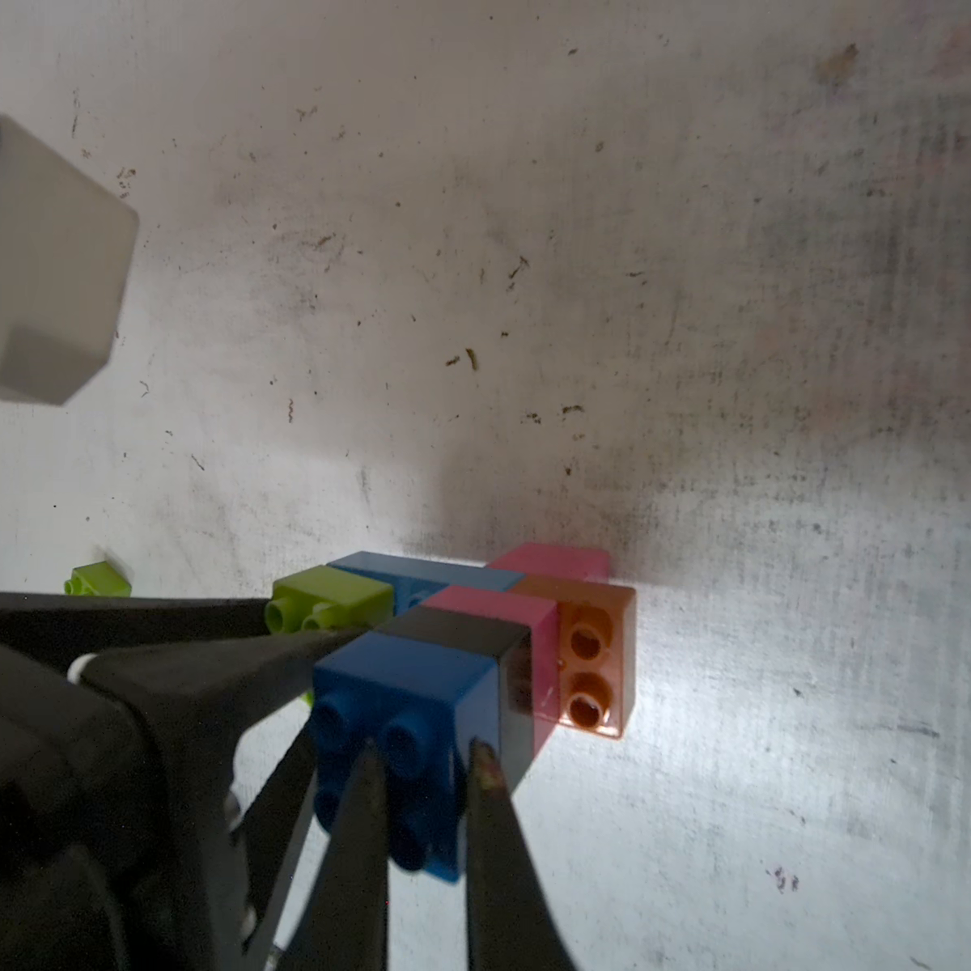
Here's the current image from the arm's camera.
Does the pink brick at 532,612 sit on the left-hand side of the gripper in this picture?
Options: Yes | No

No

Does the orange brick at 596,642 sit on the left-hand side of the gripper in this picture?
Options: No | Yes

No

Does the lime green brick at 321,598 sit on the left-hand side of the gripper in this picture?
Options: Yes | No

Yes

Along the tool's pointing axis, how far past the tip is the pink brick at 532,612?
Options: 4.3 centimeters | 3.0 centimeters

4.3 centimeters

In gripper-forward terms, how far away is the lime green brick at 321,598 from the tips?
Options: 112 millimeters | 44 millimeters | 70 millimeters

70 millimeters

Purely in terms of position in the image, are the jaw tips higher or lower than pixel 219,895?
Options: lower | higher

higher

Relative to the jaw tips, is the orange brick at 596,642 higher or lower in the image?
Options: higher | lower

higher

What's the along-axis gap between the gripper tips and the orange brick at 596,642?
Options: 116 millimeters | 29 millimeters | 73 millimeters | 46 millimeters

46 millimeters

